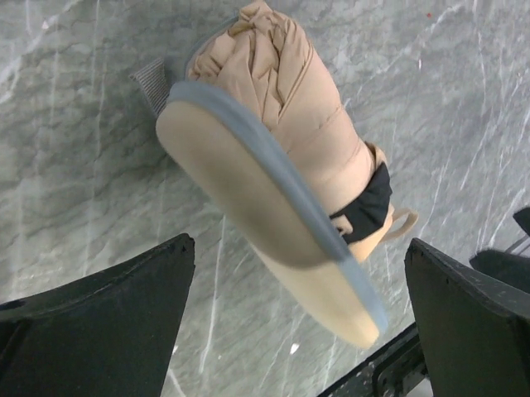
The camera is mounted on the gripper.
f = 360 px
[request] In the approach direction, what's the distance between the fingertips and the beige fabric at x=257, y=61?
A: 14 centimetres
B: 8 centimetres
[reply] B
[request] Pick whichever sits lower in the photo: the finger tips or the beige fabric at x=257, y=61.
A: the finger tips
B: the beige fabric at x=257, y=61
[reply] A
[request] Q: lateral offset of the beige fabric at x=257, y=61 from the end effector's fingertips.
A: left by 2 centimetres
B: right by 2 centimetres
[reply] A
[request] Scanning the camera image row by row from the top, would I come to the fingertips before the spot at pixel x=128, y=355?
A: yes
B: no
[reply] A
